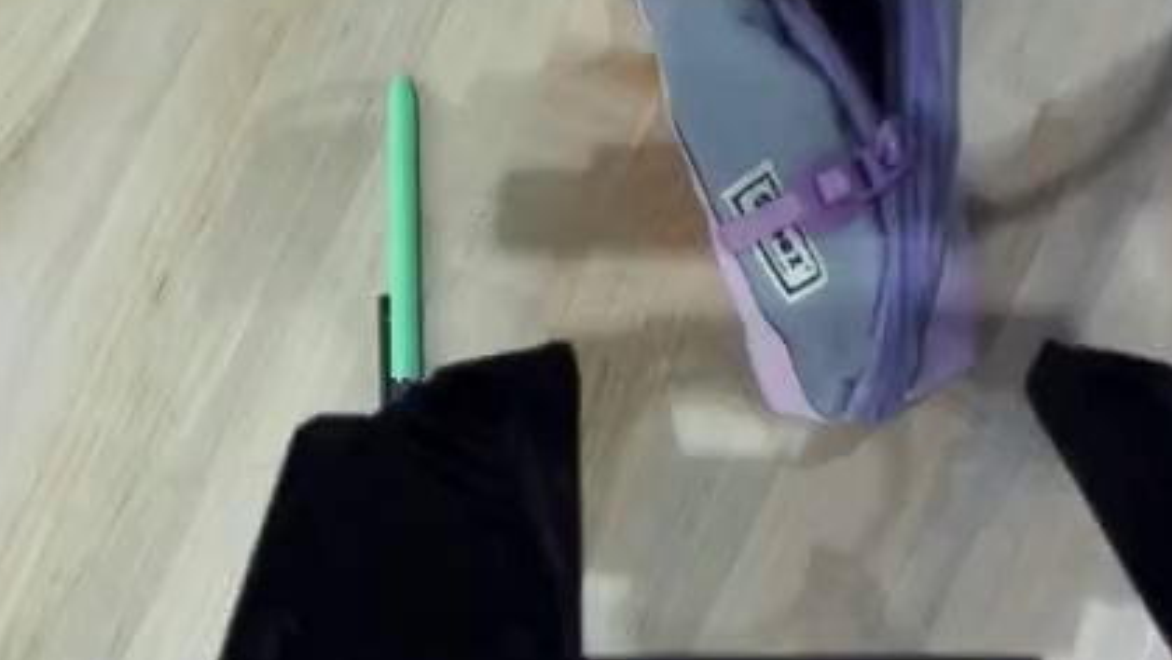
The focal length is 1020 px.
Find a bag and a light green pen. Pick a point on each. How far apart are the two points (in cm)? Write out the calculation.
Bag: pixel (801, 20), depth ≈ 27.3 cm
Light green pen: pixel (404, 110), depth ≈ 37.7 cm
Difference in the image plane ≈ 12.4 cm
Depth difference = 37.7 - 27.3 = 10.4 cm
Straight-line distance = √(difference in the image plane² + depth difference²) = √(12.4² + 10.4²) = 16.2 cm
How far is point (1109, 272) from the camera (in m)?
0.332
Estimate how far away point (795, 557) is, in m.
0.337
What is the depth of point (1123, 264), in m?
0.331
